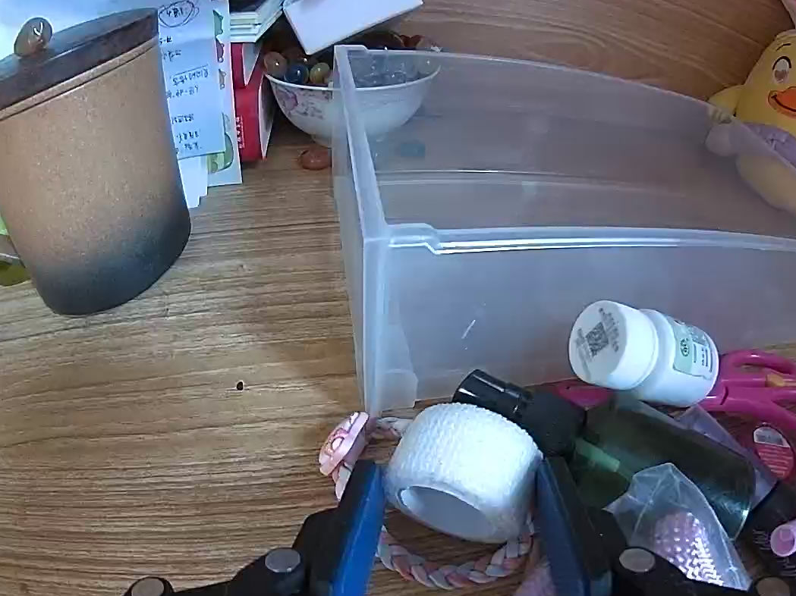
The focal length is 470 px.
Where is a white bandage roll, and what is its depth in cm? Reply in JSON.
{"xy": [463, 465], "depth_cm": 10.9}
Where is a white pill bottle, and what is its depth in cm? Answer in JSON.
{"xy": [652, 356], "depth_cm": 13.5}
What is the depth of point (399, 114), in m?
0.231
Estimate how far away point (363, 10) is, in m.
0.200
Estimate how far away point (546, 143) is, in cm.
26.0
